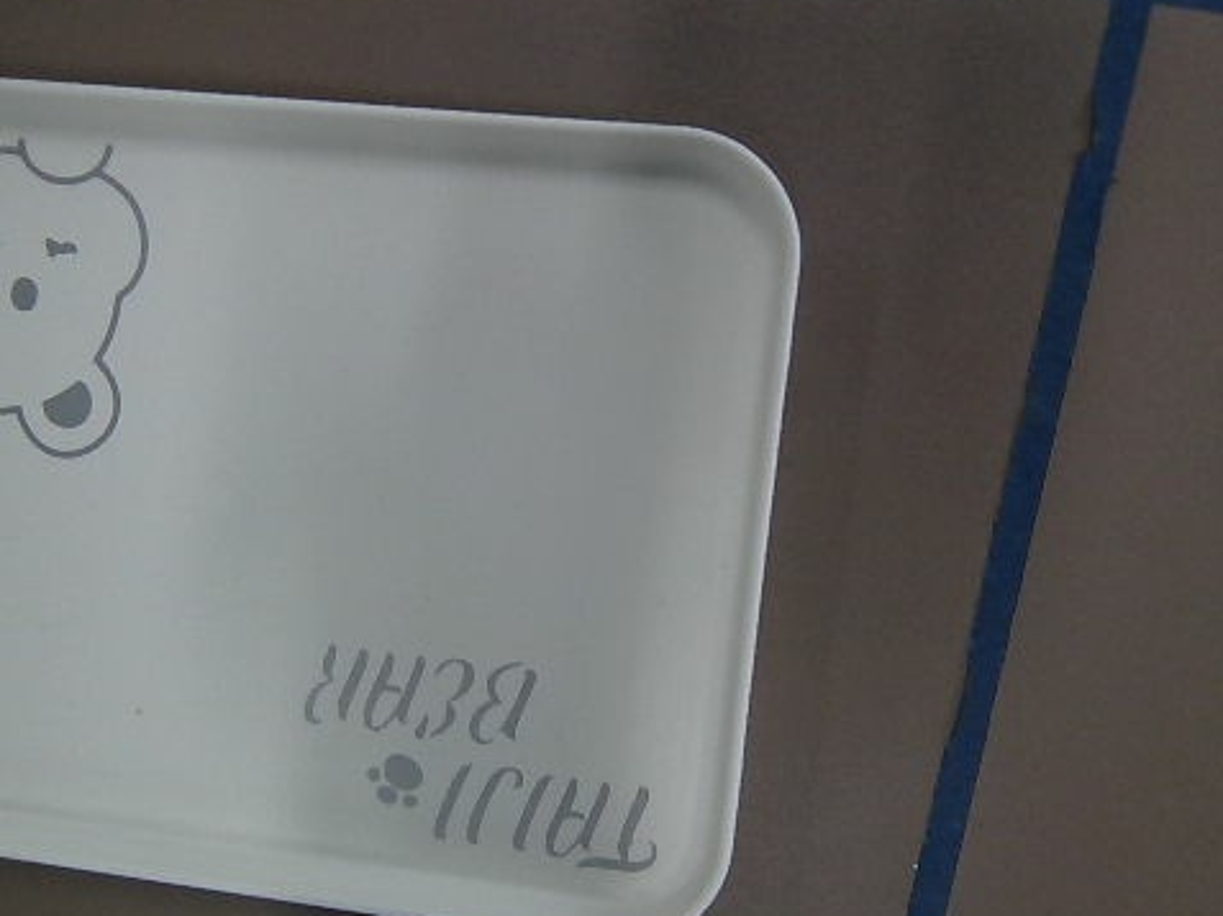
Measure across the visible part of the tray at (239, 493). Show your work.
True span ≈ 22.4 cm
Edges: (203, 886), (269, 101)
Span in the image = √((269 - 203)² + (886 - 101)²) = 788 px
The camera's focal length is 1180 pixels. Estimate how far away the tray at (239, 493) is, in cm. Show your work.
Distance = focal length × true span / span in the image = 1180 × 22.4 / 788 = 33.5 cm
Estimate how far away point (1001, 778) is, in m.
0.321
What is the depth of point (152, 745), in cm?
34.8
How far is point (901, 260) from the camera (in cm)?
31.5
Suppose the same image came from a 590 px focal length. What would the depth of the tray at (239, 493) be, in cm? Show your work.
Distance = focal length × true span / span in the image = 590 × 22.4 / 788 = 16.8 cm
